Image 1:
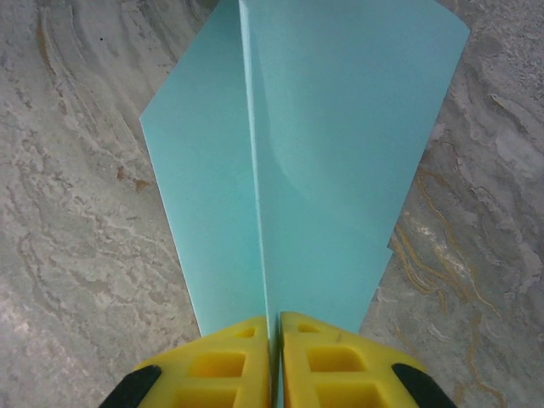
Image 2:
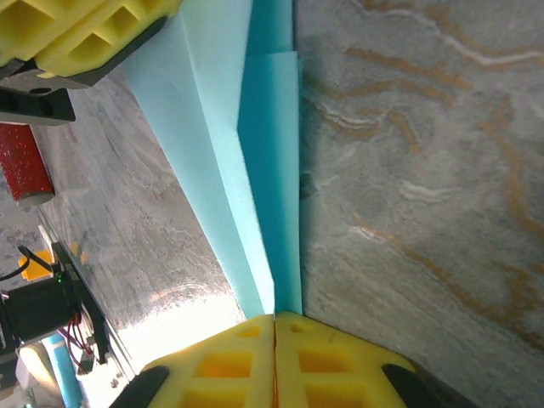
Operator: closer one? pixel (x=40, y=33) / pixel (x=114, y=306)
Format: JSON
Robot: {"value": "pixel (x=40, y=33)"}
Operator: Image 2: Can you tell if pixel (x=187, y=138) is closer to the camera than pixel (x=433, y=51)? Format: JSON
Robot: {"value": false}
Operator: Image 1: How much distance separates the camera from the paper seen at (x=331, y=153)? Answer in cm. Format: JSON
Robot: {"value_cm": 12.2}
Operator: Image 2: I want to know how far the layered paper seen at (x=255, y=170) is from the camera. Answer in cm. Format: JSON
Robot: {"value_cm": 8.4}
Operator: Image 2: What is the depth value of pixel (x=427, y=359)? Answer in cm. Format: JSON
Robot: {"value_cm": 6.4}
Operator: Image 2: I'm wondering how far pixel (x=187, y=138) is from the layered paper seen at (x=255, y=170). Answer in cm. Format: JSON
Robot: {"value_cm": 4.1}
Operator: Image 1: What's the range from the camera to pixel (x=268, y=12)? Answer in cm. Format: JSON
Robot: {"value_cm": 13.1}
